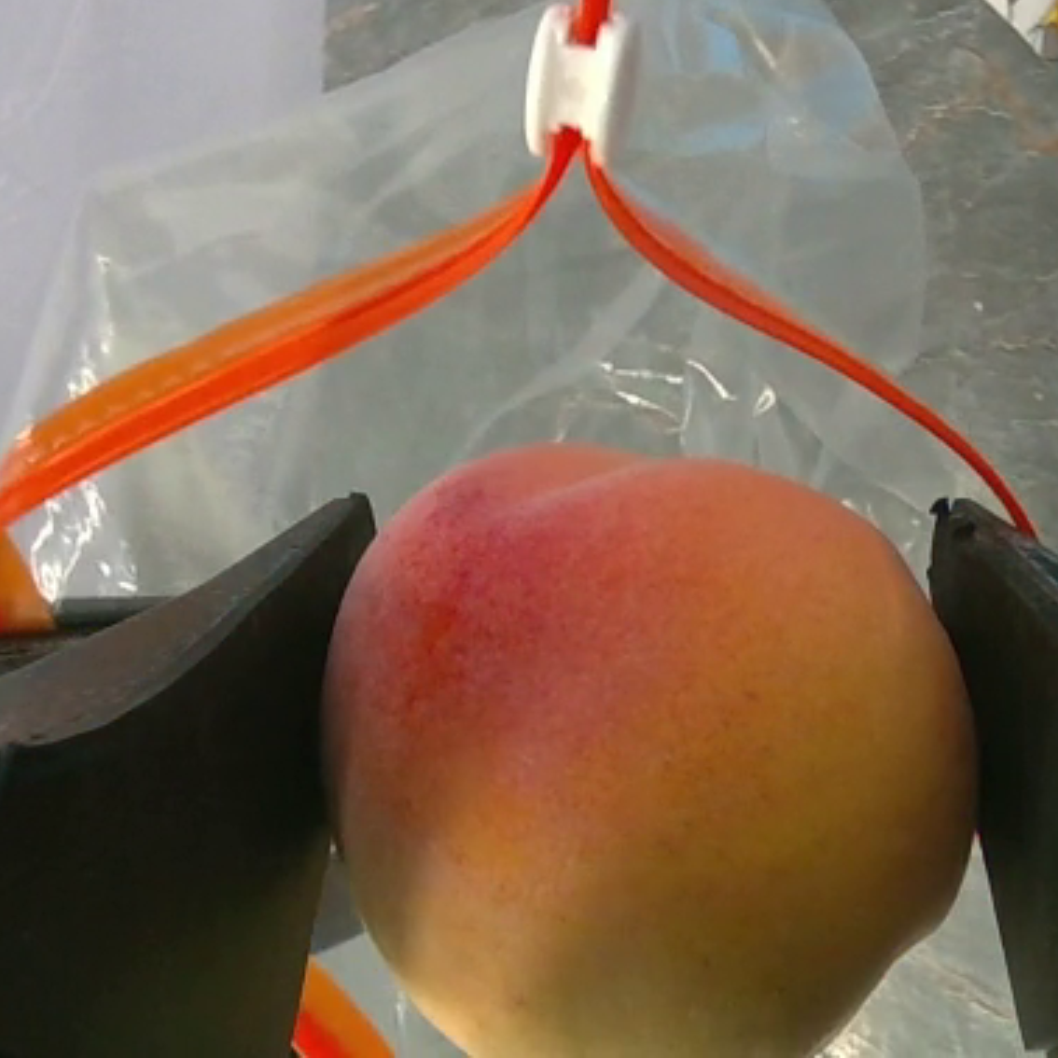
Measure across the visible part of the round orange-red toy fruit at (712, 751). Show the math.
True size ≈ 6.5 cm
Edges: (326, 751), (975, 751)
Size in pixels = 975 - 326 = 649 px
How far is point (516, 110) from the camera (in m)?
0.462
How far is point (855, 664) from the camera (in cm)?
10.3
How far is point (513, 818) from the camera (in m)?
0.095
